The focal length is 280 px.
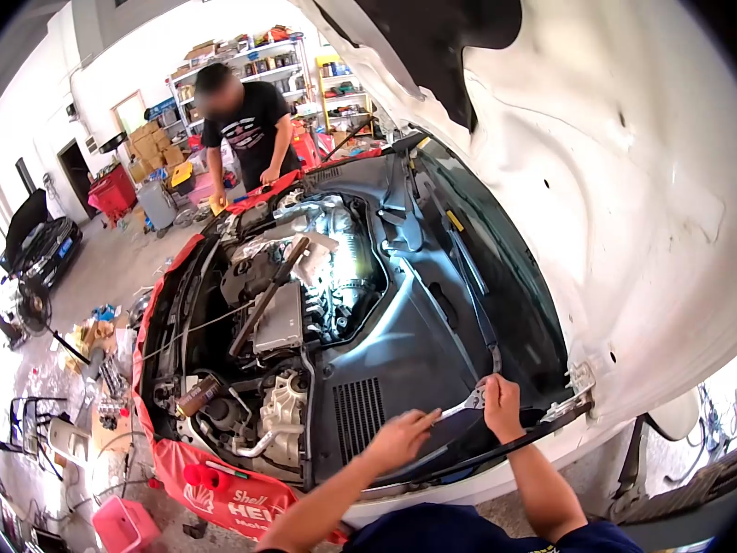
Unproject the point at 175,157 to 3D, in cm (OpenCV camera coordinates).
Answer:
(-309.5, -198.9, 352.2)

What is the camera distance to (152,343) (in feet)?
3.062

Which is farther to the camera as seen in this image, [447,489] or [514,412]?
[447,489]

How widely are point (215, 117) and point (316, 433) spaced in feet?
5.531

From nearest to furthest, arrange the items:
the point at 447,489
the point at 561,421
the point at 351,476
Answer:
the point at 561,421, the point at 351,476, the point at 447,489

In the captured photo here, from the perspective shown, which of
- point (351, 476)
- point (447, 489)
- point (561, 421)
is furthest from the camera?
point (447, 489)

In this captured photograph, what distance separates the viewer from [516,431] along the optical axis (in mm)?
393

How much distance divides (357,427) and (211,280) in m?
1.098

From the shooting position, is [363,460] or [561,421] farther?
[363,460]

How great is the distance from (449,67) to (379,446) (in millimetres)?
698

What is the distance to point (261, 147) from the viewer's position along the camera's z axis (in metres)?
1.503

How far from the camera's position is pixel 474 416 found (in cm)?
56.2

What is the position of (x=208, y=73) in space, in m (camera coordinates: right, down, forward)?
(-0.786, -1.049, 0.981)

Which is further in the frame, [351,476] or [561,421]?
[351,476]

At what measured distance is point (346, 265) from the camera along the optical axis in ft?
3.039

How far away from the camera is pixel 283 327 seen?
80.0 cm

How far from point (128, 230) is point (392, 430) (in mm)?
5434

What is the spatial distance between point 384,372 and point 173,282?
118.8cm

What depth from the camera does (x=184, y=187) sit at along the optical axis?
319.9cm

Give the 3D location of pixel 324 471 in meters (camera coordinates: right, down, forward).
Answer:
(-0.099, 0.458, 0.544)

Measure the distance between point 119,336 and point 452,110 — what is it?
2.886m

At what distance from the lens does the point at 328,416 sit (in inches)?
24.21

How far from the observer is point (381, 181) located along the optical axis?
1.247 meters
